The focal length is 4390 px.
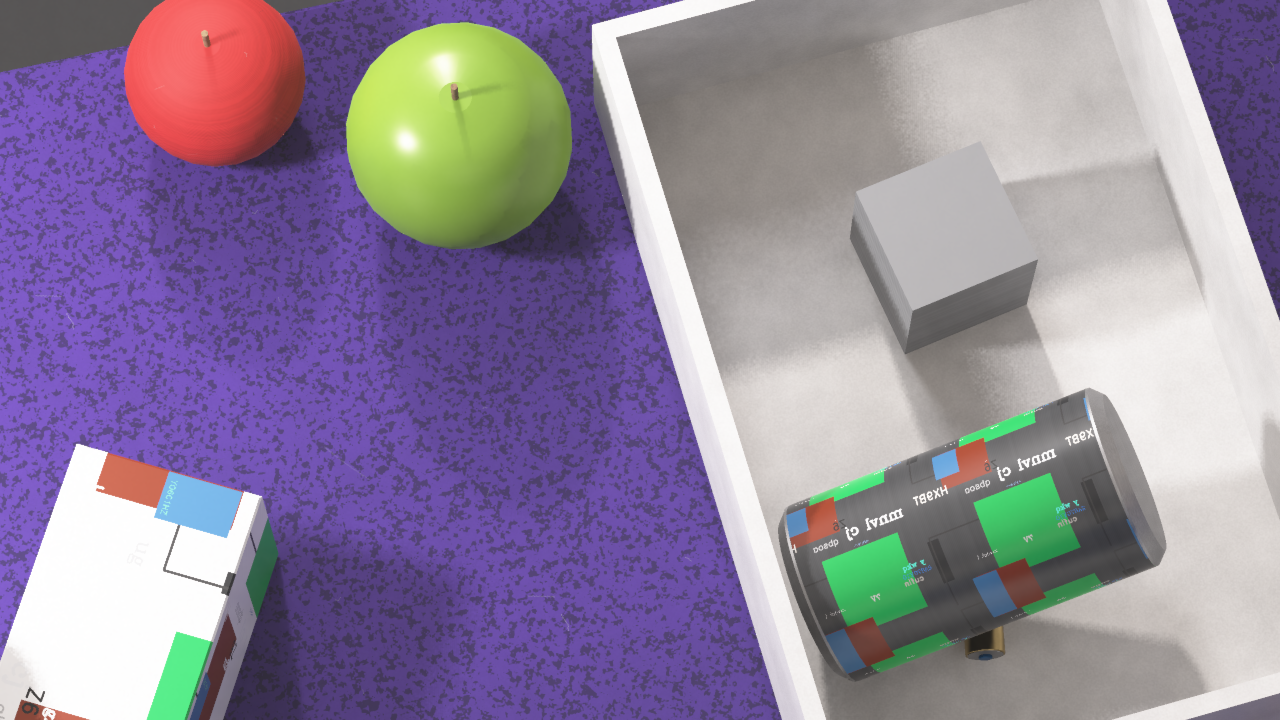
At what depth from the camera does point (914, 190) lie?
157.1 centimetres

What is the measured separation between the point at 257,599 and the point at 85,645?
87mm

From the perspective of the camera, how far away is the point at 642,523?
62.46 inches

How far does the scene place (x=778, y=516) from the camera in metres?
1.584

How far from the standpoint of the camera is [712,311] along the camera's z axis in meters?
1.609

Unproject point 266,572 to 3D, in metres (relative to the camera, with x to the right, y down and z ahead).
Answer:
(-0.133, 0.076, 1.567)

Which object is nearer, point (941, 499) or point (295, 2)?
point (941, 499)

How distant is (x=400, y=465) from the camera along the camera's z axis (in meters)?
1.593

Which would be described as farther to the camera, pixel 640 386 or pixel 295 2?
pixel 295 2

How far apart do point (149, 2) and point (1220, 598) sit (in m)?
1.193

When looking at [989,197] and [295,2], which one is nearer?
[989,197]

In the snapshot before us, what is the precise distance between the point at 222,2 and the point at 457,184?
114 mm

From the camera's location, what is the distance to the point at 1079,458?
1.492 m

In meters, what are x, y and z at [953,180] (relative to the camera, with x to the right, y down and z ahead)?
(0.112, -0.064, 1.572)

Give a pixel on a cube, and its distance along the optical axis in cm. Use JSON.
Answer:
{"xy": [942, 247], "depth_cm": 156.4}

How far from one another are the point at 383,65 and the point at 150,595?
0.213 meters

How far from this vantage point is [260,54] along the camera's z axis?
1.584m

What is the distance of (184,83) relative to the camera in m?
1.578
